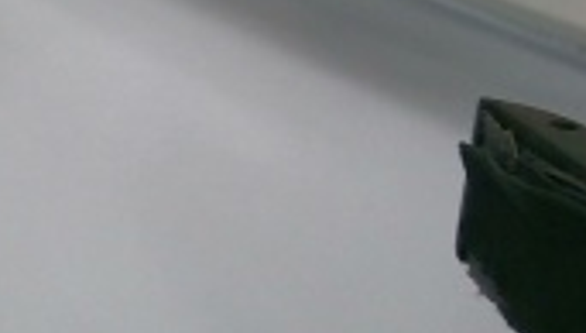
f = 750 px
Question: How far is the spot at pixel (179, 279) from where the picture was taken in centimeters? No need to be exact.
Answer: roughly 24 cm

Question: Does the spot at pixel (378, 266) fall at a range of less than 10 cm from the camera?
Answer: no

Question: is the spot at pixel (159, 255) closer than 18 cm to the camera
Answer: no

Question: Estimate the camera's range to the spot at pixel (412, 303). Use centimeters. No need to be exact.
Answer: roughly 23 cm

Question: How far is the spot at pixel (83, 290) from where the picture was taken in centimeters? No need to be exact.
Answer: roughly 24 cm

Question: How far away from the viewer does the spot at pixel (433, 125) sit in centimeters? No need to be exact.
Answer: roughly 27 cm

Question: What depth does the camera see the spot at pixel (286, 224) at in centimeters? No need to be exact.
Answer: roughly 25 cm

